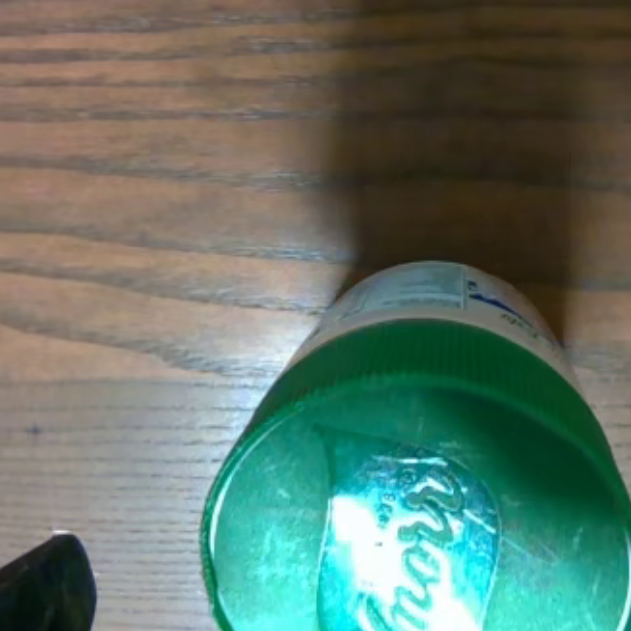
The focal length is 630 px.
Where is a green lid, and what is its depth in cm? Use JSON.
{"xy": [425, 566], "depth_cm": 9.0}
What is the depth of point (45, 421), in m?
0.188
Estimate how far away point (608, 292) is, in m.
0.160
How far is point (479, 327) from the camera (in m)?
0.102
